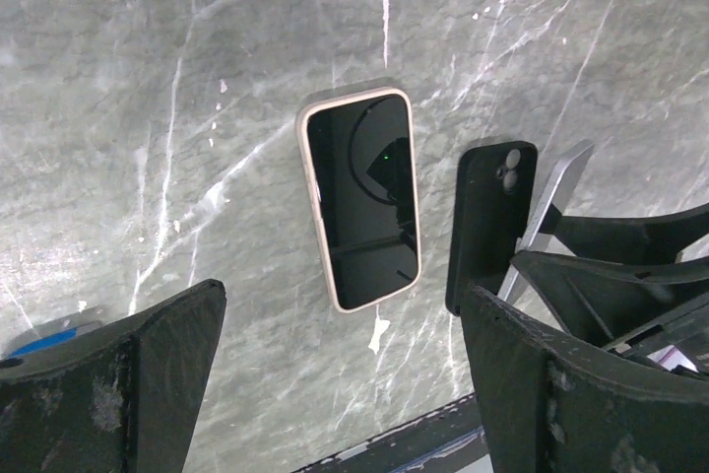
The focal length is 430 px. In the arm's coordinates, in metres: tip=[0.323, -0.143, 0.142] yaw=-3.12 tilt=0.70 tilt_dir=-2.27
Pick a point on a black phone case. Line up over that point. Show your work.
Black phone case: pixel (490, 209)
Where the gripper would land: (243, 195)
Error right in the image: about 0.197 m
Error up in the image: about -0.034 m
Image right, in the arm's axes = (cos(yaw), sin(yaw)) = (cos(-3.12), sin(-3.12)) = (-1.000, -0.022)
Image up, in the arm's axes = (-sin(yaw), cos(yaw)) = (0.022, -1.000)
Move = error right * image right + error up * image up = 0.197 * (-1.000, -0.022) + (-0.034) * (0.022, -1.000) = (-0.198, 0.030) m
Target = tip + move = (0.323, -0.143) + (-0.198, 0.030) = (0.125, -0.113) m
Length of the move = sqrt((-0.198)^2 + 0.030^2) = 0.200 m
Lined up before moving (within 0.02 m)? 0.200 >= 0.02, so no
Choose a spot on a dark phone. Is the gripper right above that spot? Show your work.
Dark phone: pixel (357, 130)
Where the gripper would land: (243, 195)
Error right in the image: about 0.070 m
Error up in the image: about 0.037 m
Image right, in the arm's axes = (cos(yaw), sin(yaw)) = (cos(-3.12), sin(-3.12)) = (-1.000, -0.022)
Image up, in the arm's axes = (-sin(yaw), cos(yaw)) = (0.022, -1.000)
Move = error right * image right + error up * image up = 0.070 * (-1.000, -0.022) + 0.037 * (0.022, -1.000) = (-0.069, -0.039) m
Target = tip + move = (0.323, -0.143) + (-0.069, -0.039) = (0.254, -0.182) m
Length of the move = sqrt((-0.069)^2 + (-0.039)^2) = 0.079 m
Lined up (within 0.02 m)? 0.079 >= 0.02, so no
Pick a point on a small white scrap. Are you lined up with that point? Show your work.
Small white scrap: pixel (381, 324)
Where the gripper would land: (243, 195)
Error right in the image: about 0.105 m
Error up in the image: about -0.125 m
Image right, in the arm's axes = (cos(yaw), sin(yaw)) = (cos(-3.12), sin(-3.12)) = (-1.000, -0.022)
Image up, in the arm's axes = (-sin(yaw), cos(yaw)) = (0.022, -1.000)
Move = error right * image right + error up * image up = 0.105 * (-1.000, -0.022) + (-0.125) * (0.022, -1.000) = (-0.108, 0.123) m
Target = tip + move = (0.323, -0.143) + (-0.108, 0.123) = (0.215, -0.020) m
Length of the move = sqrt((-0.108)^2 + 0.123^2) = 0.164 m
Lined up (within 0.02 m)? 0.164 >= 0.02, so no
